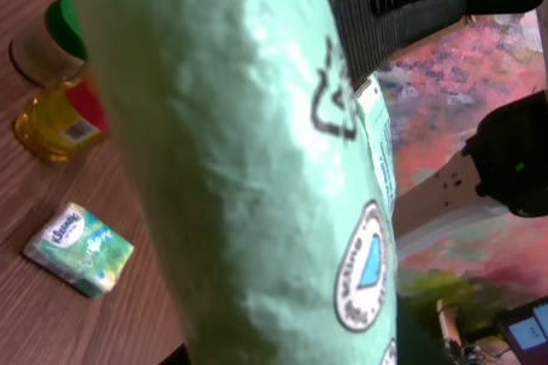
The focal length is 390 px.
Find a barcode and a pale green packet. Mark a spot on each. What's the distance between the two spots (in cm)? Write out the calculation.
Barcode: pixel (81, 130), depth ~ 34.0 cm
Pale green packet: pixel (76, 246), depth ~ 33.2 cm
Offset in the image plane ~ 9.9 cm
Depth offset = 34.0 - 33.2 = 0.8 cm
Distance = sqrt(offset in the image plane**2 + depth offset**2) = sqrt(9.9**2 + 0.8**2) = 9.9 cm
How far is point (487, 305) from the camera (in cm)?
143.3
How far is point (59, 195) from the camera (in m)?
0.36
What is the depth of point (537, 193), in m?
0.32
